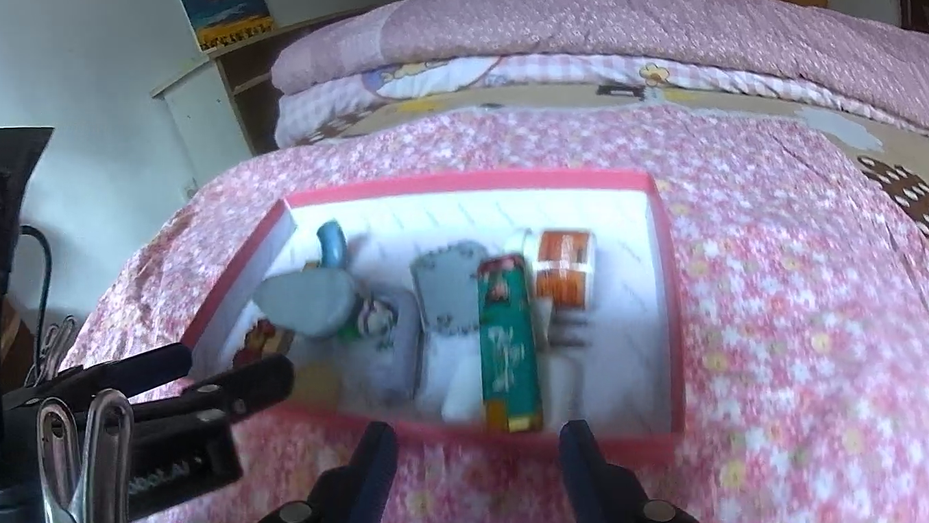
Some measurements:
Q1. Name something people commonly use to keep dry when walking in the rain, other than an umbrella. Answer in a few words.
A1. A waterproof raincoat

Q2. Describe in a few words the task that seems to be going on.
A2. Picking items from a box

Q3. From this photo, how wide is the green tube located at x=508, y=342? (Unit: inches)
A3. 0.9 inches.

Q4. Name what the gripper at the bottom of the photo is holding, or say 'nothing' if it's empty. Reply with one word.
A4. Nothing

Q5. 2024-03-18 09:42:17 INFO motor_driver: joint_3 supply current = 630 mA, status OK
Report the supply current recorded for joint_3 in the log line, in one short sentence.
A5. The supply current for joint_3 was 630 mA.

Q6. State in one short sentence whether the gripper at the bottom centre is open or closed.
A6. The gripper is open.

